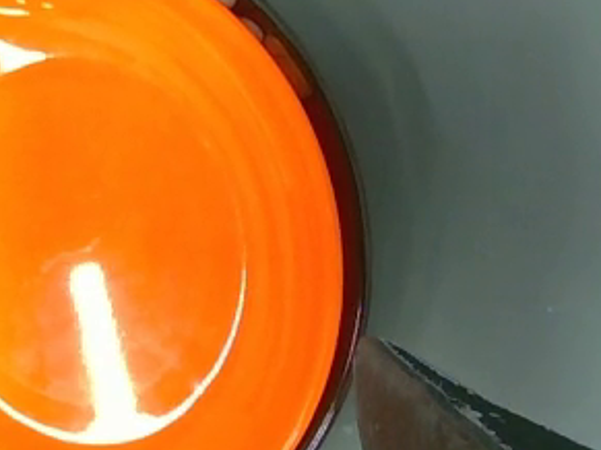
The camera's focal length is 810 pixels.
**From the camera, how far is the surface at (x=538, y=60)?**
I'd say 17.7 centimeters.

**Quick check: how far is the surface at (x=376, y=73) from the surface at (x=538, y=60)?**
Straight line: 3.3 centimeters.

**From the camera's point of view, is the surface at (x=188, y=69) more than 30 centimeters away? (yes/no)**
no

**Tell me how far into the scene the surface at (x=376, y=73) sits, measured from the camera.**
The depth is 18.7 centimeters.

